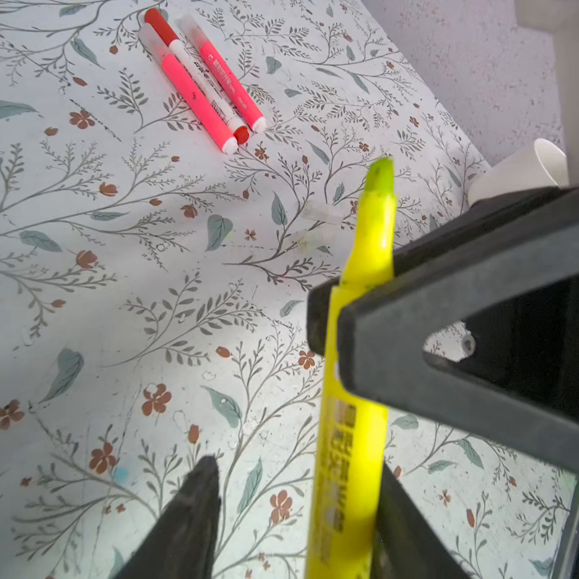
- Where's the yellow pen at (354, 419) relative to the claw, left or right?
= right
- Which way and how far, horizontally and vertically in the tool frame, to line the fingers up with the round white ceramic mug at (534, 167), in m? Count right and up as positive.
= (+0.262, +0.039)
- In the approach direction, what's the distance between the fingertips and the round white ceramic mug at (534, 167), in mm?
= 298
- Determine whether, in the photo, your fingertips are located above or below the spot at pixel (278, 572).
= above
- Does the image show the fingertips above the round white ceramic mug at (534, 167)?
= no
